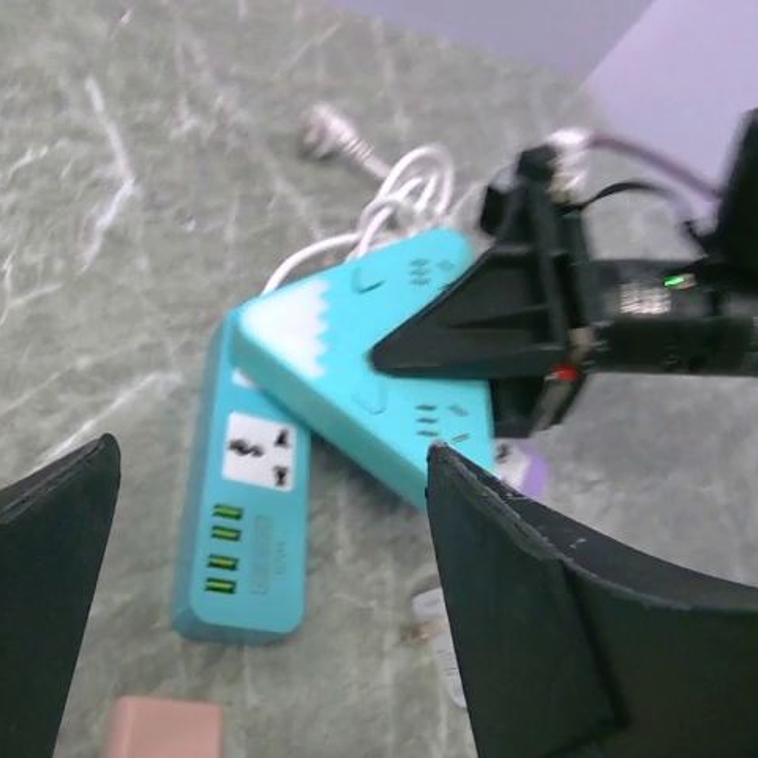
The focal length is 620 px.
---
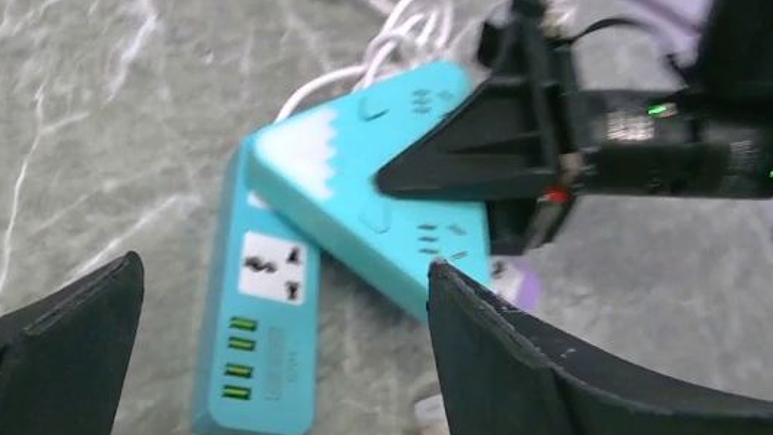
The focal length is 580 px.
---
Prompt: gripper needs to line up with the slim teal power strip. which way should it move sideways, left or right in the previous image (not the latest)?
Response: Left

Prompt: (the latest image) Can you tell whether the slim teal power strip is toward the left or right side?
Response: Left

